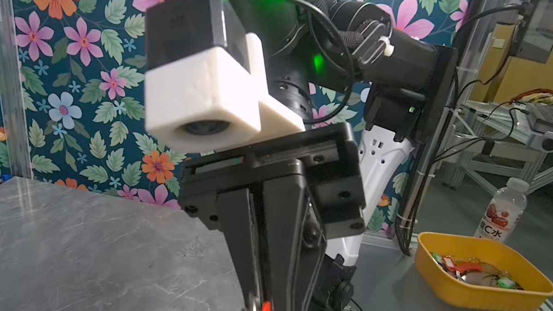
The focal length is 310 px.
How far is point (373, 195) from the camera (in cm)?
44.3
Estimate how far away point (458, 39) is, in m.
0.61
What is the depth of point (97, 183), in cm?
85.1
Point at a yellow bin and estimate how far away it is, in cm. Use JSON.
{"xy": [455, 292], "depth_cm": 60.6}
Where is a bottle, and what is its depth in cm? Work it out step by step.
Location: (507, 206)
Endpoints: (489, 237), (521, 180)
Size in the image = √((521 − 489)² + (237 − 180)²) = 65 px
Actual size ≈ 15.2 cm
Depth = focal length × actual size / size in the image = 310 × 15.2 / 65 = 72.5 cm
